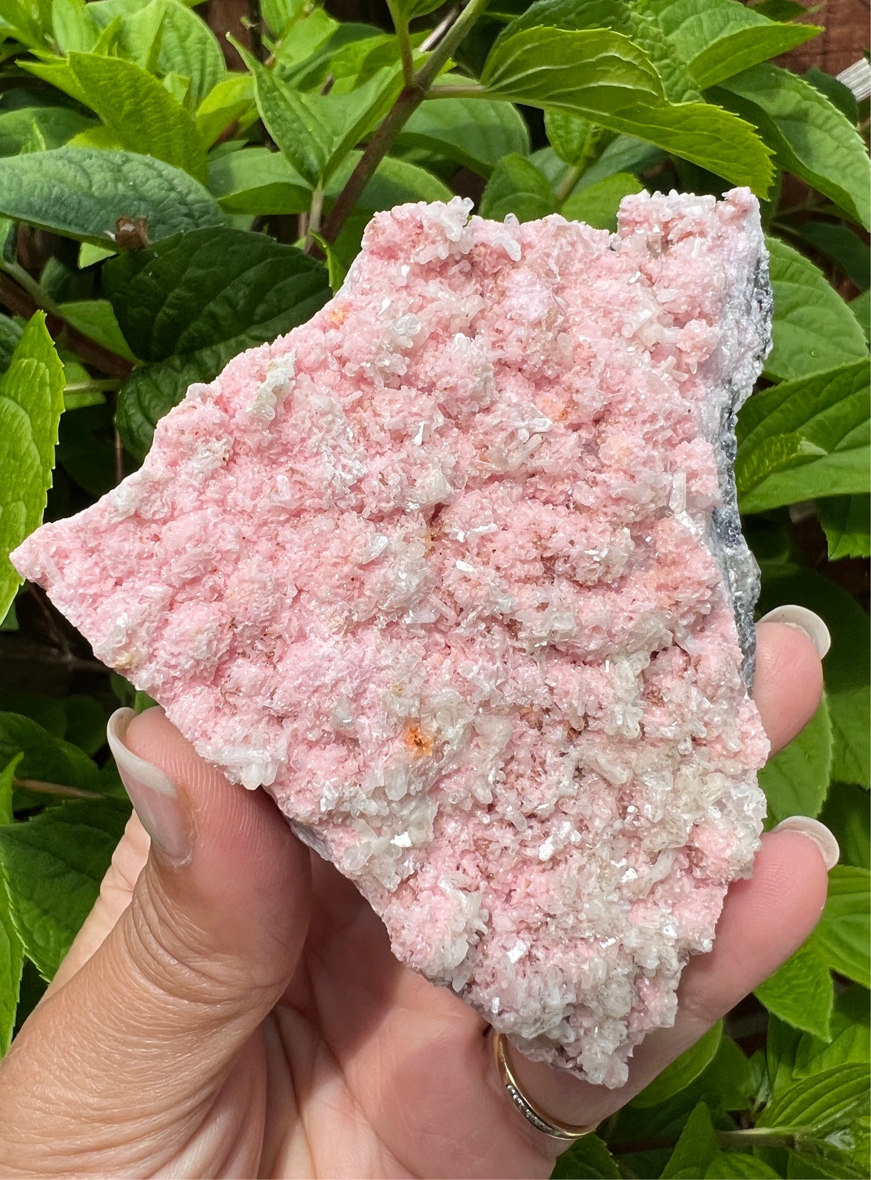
will need to grip the pink mineral specimen, how wide is it roughly 95 mm
Find the distance between the pink mineral specimen and the camera. roughly 135 mm
